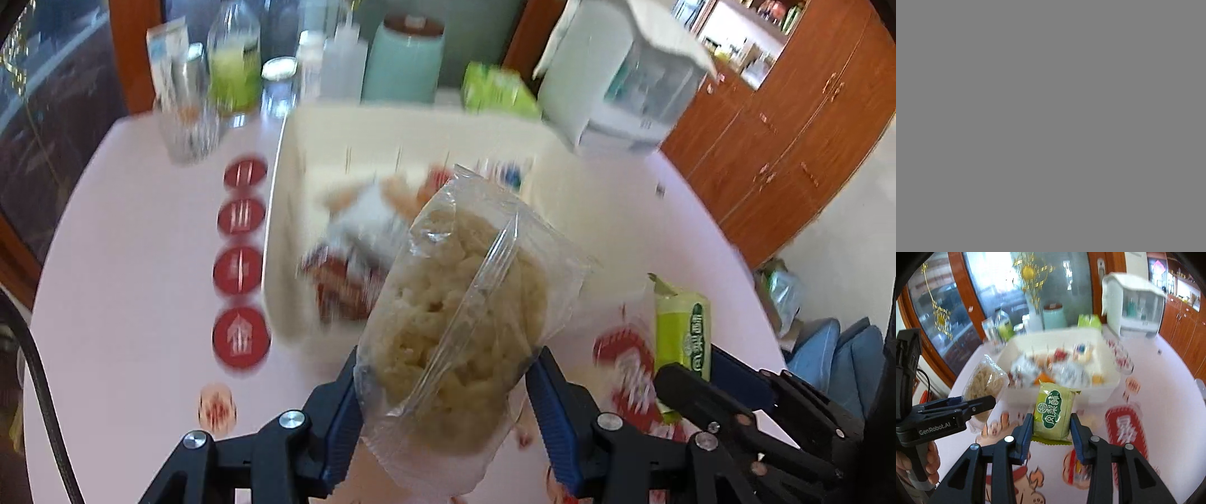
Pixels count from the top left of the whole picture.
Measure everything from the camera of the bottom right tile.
1. Figure out the depth difference between point column 971, row 334 and the closer white bin at column 1107, row 388
I need it in cm. Leave out the unit.
113.8
2. Using depth, how far is the white bin at column 1107, row 388 from point column 1111, row 396? I need it in cm. Leave out the unit.
9.2
3. How much more depth does point column 1035, row 370 have than point column 977, row 447? I need it in cm. Leave out the unit.
25.2
4. Which of point column 1055, row 407 and point column 1111, row 396 is at the greater distance from the camera?
point column 1111, row 396
5. What depth would a depth sensor at the camera report for point column 967, row 437? I need it in cm. Leave out the unit.
27.3
6. Give the depth of point column 1082, row 403 relative to the camera. I need it in cm. Leave out the unit.
28.1
